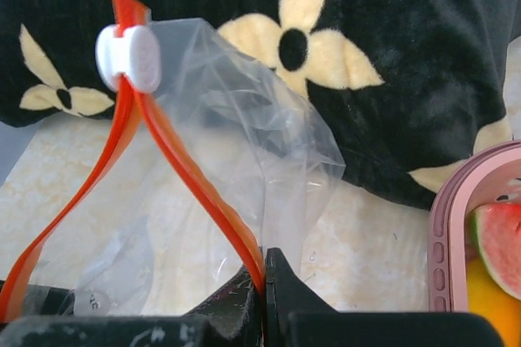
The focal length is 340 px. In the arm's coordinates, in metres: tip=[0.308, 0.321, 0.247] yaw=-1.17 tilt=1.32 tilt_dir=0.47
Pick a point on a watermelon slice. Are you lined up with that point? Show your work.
Watermelon slice: at (513, 234)
Spot straight below the gripper: (324, 323)
Error right in the picture ~ 0.146 m
Error up in the picture ~ 0.040 m
Picture right, in the arm's axes = (cos(yaw), sin(yaw)) = (cos(-1.17), sin(-1.17)) = (0.390, -0.921)
Picture up, in the arm's axes = (-sin(yaw), cos(yaw)) = (0.921, 0.390)
Move = error right * picture right + error up * picture up = 0.146 * (0.390, -0.921) + 0.040 * (0.921, 0.390) = (0.094, -0.119) m
Goal = tip + move = (0.308, 0.321) + (0.094, -0.119) = (0.402, 0.202) m
Length of the move = sqrt(0.094**2 + (-0.119)**2) = 0.152 m
Lined up (within 0.02 m)? 0.152 >= 0.02, so no
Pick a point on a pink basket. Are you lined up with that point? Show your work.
Pink basket: at (513, 172)
Spot straight below the gripper: (324, 323)
Error right in the picture ~ 0.135 m
Error up in the picture ~ 0.063 m
Picture right, in the arm's axes = (cos(yaw), sin(yaw)) = (cos(-1.17), sin(-1.17)) = (0.390, -0.921)
Picture up, in the arm's axes = (-sin(yaw), cos(yaw)) = (0.921, 0.390)
Move = error right * picture right + error up * picture up = 0.135 * (0.390, -0.921) + 0.063 * (0.921, 0.390) = (0.111, -0.100) m
Goal = tip + move = (0.308, 0.321) + (0.111, -0.100) = (0.419, 0.221) m
Length of the move = sqrt(0.111**2 + (-0.100)**2) = 0.149 m
Lined up (within 0.02 m)? 0.149 >= 0.02, so no
